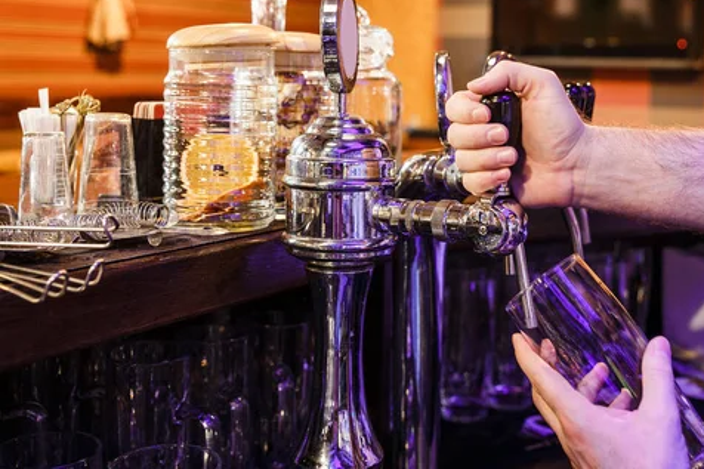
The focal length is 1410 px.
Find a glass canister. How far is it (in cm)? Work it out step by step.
Location: (221, 126)
Endpoints: (219, 225), (221, 24)
Size in pixels = √((221 - 219)² + (225 - 24)²) = 201 px
Real size ≈ 20.9 cm
Distance = focal length × real size / size in pixels = 1410 × 20.9 / 201 = 146.6 cm
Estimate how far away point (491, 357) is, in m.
1.798
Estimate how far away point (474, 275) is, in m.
1.771
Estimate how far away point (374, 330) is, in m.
1.599
